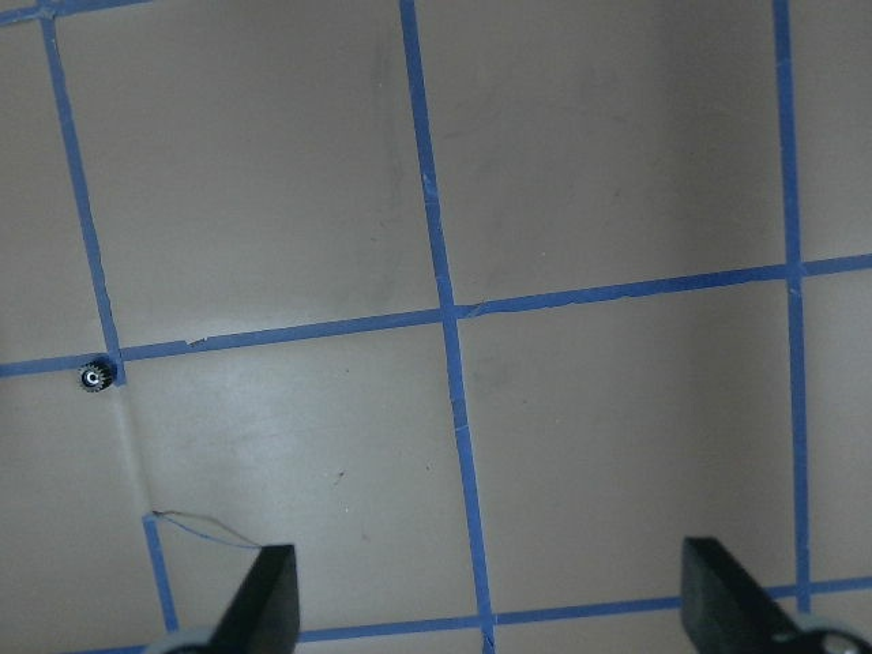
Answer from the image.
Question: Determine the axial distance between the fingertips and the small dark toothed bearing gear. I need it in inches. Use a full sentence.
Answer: Only counting the approach direction, the small dark toothed bearing gear is forward of the fingertip plane by 11.7 inches.

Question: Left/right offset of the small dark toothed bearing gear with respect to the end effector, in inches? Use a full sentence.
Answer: To be in line with the small dark toothed bearing gear, the fingertips should slide 10.2 inches to the left.

